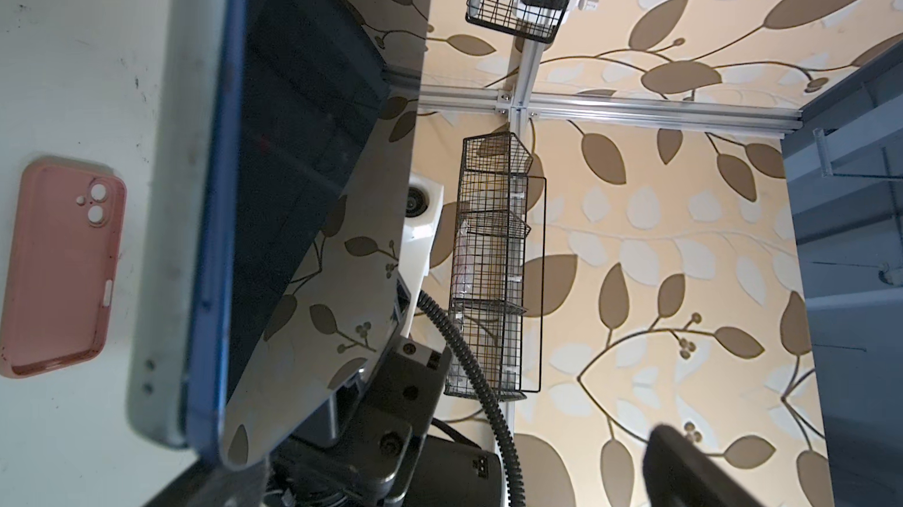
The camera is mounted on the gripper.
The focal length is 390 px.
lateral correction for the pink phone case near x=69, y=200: left
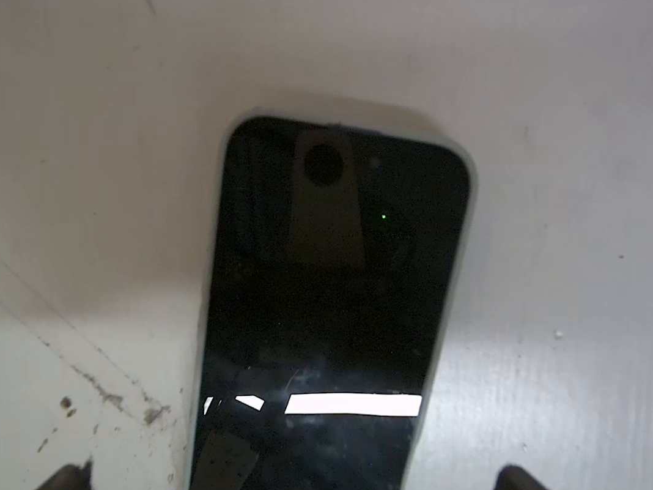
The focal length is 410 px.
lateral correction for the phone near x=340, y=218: right
